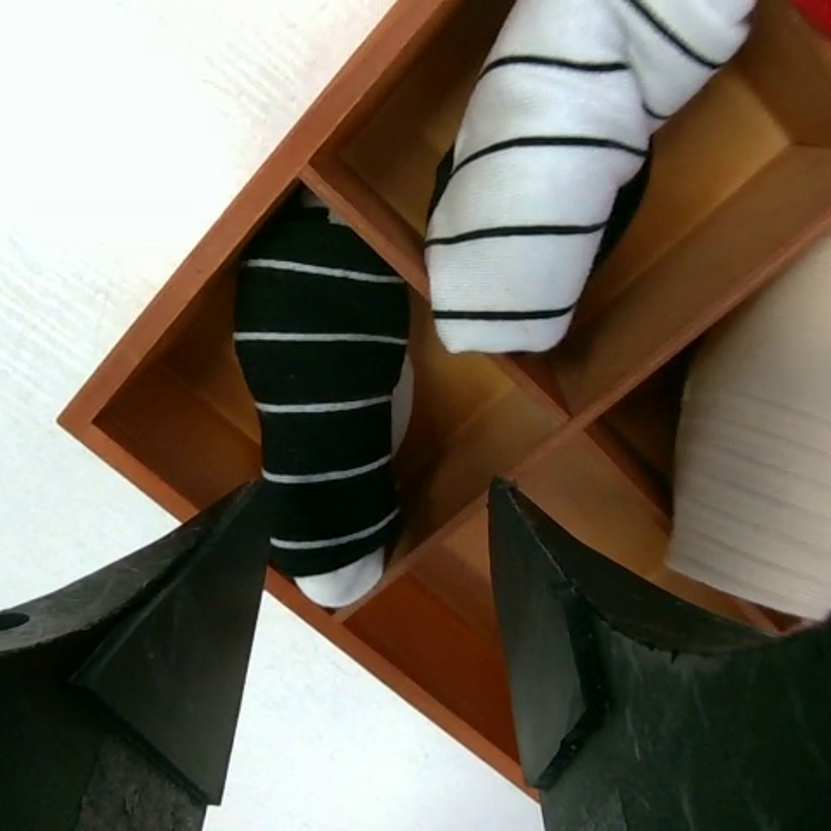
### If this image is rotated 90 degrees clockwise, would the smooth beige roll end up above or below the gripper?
below

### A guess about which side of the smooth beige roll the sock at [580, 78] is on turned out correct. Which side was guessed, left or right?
left

